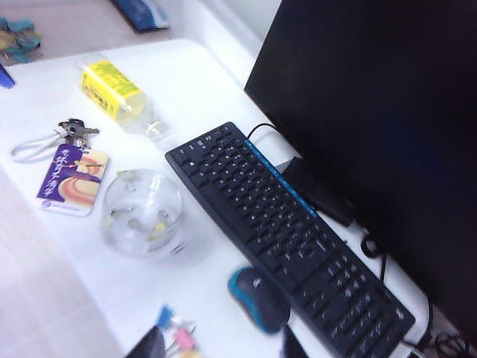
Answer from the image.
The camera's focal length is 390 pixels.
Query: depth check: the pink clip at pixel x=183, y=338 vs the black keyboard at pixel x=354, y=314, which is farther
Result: The black keyboard
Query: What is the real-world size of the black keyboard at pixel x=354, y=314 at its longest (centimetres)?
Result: ~43.3 centimetres
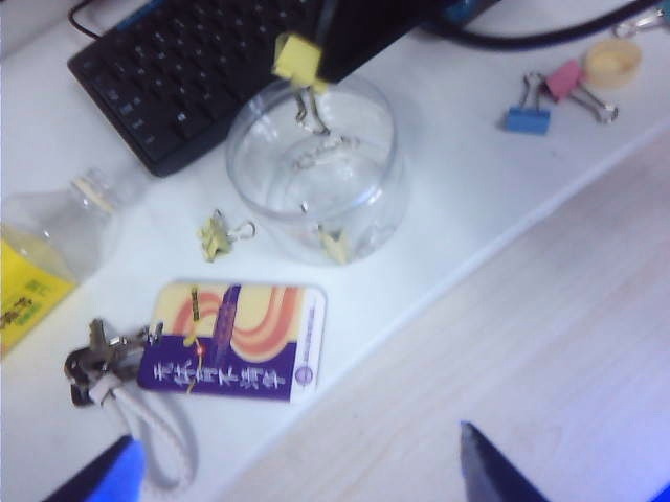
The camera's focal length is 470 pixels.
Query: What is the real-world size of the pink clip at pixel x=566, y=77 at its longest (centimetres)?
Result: ~2.6 centimetres
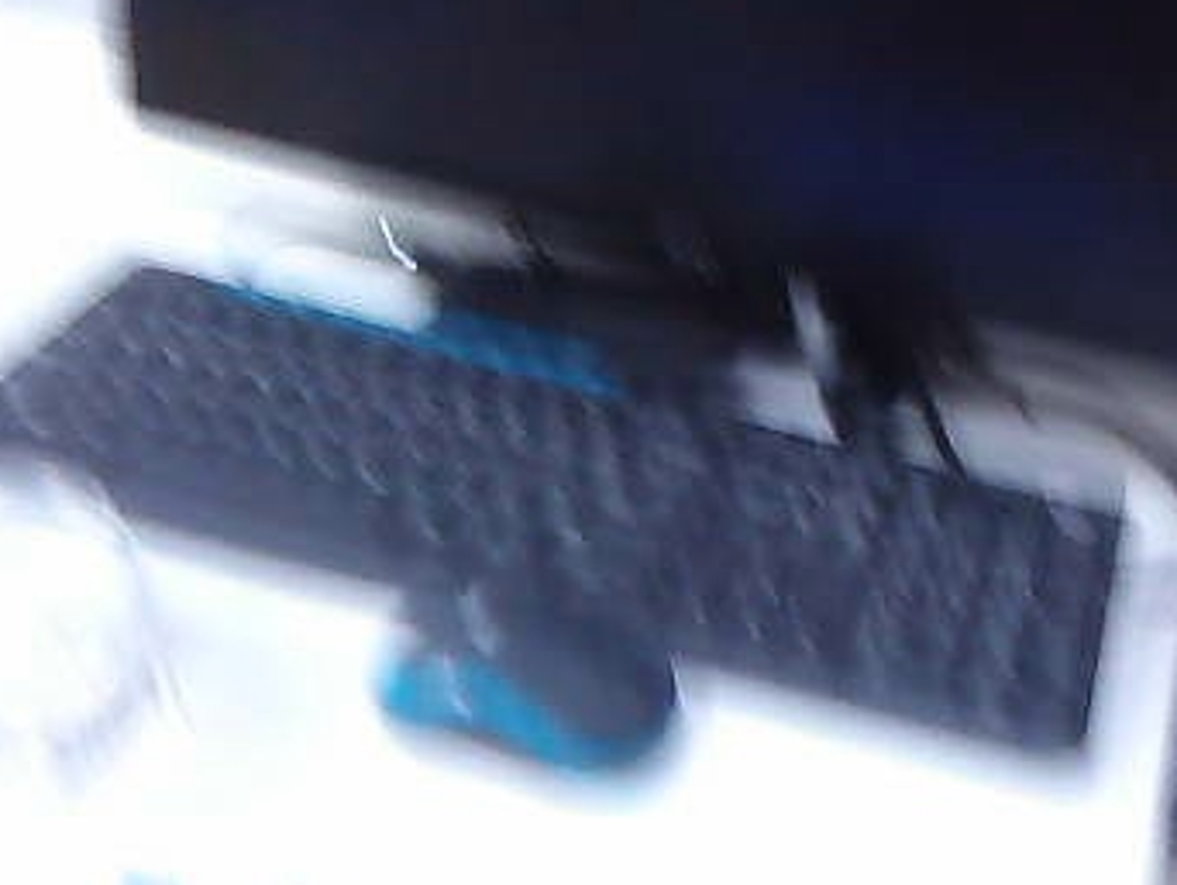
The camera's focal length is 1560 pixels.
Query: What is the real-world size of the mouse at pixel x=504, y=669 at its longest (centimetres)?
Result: ~8.4 centimetres
